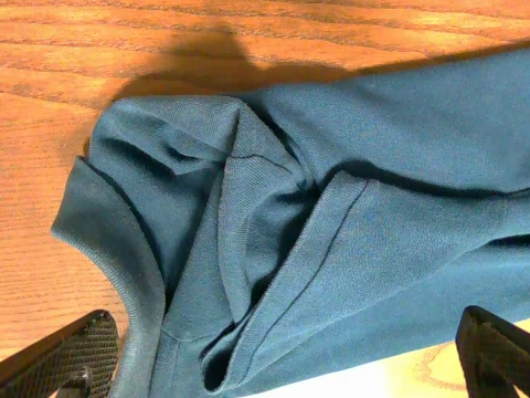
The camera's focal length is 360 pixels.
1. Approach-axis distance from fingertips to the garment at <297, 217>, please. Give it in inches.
about 5.3 inches
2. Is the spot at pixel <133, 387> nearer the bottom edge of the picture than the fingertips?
yes
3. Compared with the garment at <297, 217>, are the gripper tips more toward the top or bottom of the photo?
bottom
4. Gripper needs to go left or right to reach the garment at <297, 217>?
right
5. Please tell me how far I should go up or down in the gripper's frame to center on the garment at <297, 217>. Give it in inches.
1.6 inches down
